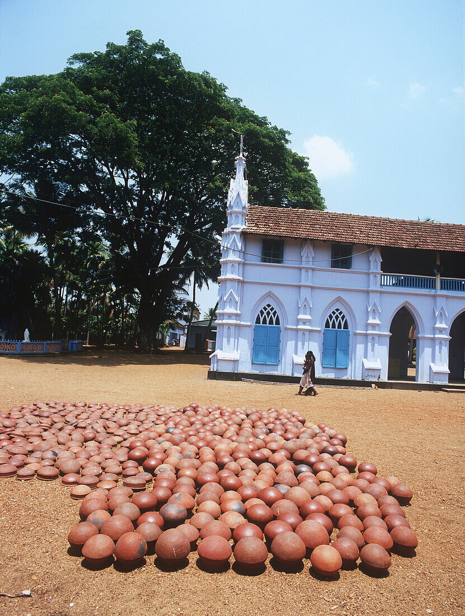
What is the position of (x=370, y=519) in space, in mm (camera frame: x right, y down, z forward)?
(1379, 2116, 3969)

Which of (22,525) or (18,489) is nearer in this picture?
(22,525)

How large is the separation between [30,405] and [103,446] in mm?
3653

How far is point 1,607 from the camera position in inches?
114

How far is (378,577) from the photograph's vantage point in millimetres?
3465

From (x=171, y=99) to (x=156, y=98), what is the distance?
0.91 metres

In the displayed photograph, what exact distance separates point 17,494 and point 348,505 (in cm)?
390

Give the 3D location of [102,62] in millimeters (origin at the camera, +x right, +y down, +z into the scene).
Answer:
(-7517, -14208, 22938)

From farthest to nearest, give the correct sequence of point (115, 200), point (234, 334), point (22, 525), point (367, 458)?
point (115, 200)
point (234, 334)
point (367, 458)
point (22, 525)

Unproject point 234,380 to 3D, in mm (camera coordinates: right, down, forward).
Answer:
(99, 3195, 17469)

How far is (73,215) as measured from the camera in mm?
23422

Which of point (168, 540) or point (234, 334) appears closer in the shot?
point (168, 540)

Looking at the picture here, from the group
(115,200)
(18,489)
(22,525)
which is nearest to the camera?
(22,525)

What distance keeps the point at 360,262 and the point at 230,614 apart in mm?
17516

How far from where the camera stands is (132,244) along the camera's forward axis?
86.4 ft

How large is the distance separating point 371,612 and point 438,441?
19.4ft

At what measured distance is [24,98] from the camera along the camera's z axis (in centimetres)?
2055

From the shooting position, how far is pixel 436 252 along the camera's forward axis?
19.4 metres

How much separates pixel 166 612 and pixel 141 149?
22.8 metres

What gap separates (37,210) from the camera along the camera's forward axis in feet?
73.7

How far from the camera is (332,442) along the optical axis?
21.0 ft

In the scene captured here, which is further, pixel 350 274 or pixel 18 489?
pixel 350 274

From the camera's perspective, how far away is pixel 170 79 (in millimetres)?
22312
